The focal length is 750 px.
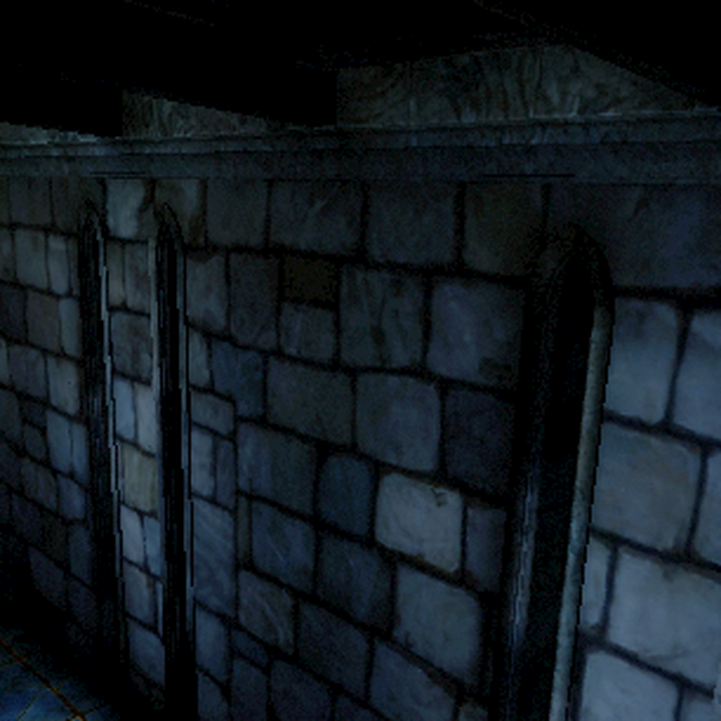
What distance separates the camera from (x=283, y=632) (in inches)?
171

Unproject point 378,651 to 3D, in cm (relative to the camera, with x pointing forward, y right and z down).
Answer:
(376, 10, 150)

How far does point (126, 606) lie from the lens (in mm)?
5793

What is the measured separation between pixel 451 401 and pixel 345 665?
170cm

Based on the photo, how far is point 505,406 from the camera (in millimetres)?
3049

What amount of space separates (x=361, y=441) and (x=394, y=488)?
0.30m

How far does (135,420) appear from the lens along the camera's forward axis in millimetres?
5394

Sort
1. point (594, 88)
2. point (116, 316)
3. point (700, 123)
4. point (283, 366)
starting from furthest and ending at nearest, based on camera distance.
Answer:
point (116, 316)
point (283, 366)
point (594, 88)
point (700, 123)

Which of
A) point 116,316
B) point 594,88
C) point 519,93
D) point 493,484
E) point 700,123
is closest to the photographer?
point 700,123

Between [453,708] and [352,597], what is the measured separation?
780 millimetres

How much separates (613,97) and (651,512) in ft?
4.67

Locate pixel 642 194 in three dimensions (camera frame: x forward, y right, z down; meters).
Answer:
(2.55, 0.98, -0.56)

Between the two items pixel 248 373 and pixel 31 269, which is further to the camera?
pixel 31 269

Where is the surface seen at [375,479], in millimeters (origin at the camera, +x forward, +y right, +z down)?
(3675, 92, 593)

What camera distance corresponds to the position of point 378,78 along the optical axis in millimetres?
3222

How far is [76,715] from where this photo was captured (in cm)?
580

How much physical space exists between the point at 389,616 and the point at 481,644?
0.58 meters

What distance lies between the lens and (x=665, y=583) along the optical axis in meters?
2.56

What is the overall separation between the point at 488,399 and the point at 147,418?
2.88 m

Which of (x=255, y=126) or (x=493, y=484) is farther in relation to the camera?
(x=255, y=126)

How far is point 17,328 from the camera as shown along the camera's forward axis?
664cm

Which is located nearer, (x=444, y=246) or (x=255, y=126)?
(x=444, y=246)

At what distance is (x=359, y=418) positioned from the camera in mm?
3709
